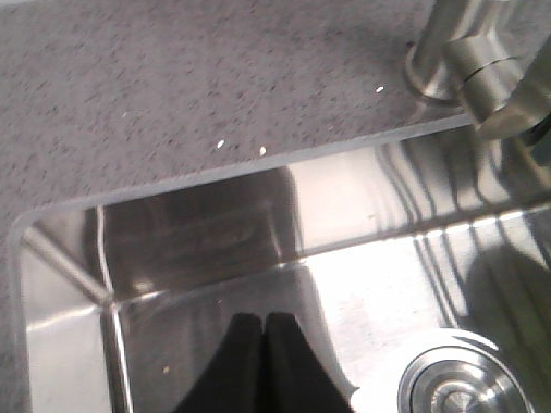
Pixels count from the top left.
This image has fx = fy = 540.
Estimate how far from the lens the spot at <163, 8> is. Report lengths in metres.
0.378
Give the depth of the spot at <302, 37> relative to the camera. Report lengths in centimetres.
37.7
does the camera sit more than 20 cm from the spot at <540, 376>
Yes.
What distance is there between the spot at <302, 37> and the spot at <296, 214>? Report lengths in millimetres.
130
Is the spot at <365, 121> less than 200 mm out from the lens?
No.
